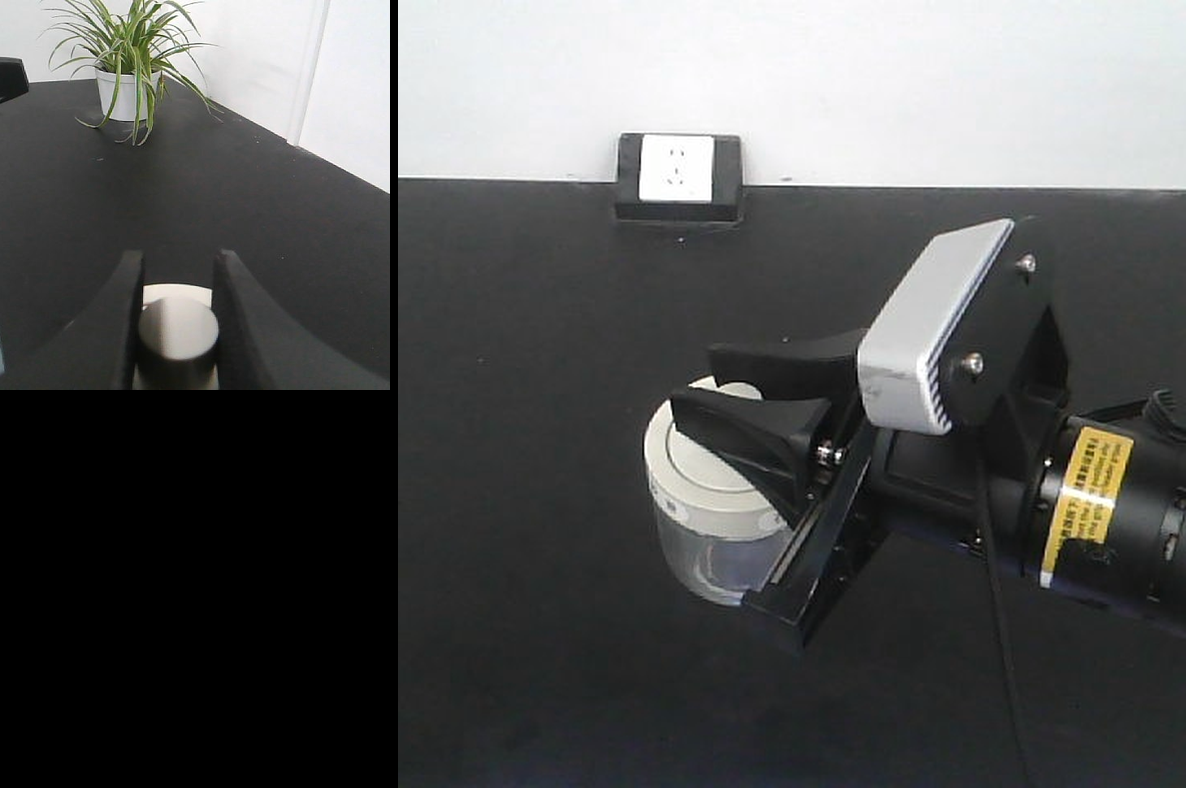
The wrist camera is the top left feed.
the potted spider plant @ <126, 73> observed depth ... 100 cm
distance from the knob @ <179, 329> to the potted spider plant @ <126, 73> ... 97 cm
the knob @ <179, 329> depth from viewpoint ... 10 cm
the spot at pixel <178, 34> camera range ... 129 cm
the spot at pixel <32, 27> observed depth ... 120 cm
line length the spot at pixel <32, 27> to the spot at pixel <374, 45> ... 95 cm
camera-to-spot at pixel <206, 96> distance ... 133 cm
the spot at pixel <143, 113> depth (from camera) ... 104 cm
